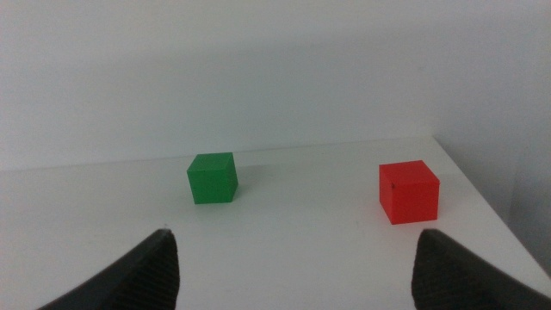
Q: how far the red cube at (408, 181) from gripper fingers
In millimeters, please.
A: Approx. 327 millimeters.
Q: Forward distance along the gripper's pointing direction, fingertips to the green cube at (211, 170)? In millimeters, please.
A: Approx. 361 millimeters.
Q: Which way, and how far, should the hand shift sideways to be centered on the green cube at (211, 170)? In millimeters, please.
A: Left 89 millimeters.
